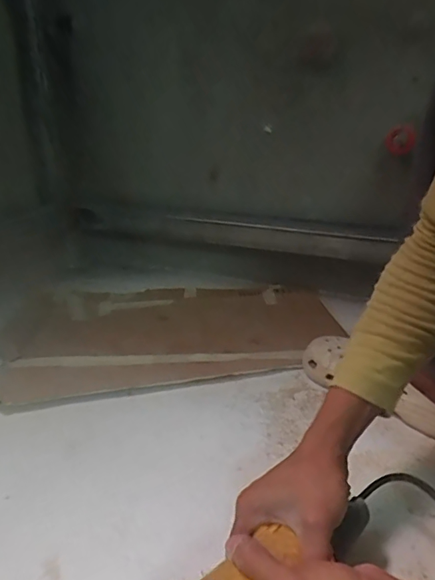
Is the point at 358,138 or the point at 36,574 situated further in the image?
the point at 358,138

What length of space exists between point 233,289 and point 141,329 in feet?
0.79

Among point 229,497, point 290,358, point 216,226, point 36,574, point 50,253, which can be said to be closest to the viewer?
point 36,574

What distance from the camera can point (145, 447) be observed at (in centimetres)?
56.6

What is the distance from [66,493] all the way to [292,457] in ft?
0.87

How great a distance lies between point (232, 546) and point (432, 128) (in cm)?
71.1

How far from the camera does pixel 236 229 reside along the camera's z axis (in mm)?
953

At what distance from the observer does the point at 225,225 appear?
955mm

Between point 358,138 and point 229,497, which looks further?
point 358,138

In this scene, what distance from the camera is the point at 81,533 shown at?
1.498 feet

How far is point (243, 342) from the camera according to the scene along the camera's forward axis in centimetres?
79.1

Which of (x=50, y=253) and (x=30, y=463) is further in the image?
(x=50, y=253)

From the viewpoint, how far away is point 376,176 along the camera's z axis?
0.84 metres

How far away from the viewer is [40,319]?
2.824 ft

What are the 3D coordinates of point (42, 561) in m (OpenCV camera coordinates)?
(-0.163, 0.253, 0.427)

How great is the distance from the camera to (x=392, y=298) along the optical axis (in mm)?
419

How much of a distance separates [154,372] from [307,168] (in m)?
0.51

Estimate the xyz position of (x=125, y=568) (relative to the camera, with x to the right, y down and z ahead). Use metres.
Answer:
(-0.085, 0.256, 0.421)

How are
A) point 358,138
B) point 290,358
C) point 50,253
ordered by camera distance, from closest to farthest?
point 290,358
point 358,138
point 50,253

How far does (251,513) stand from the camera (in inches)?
14.61

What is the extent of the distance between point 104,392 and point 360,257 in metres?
0.53

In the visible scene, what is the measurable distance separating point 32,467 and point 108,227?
0.63 meters

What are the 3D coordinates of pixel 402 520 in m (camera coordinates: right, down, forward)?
(0.185, 0.231, 0.458)
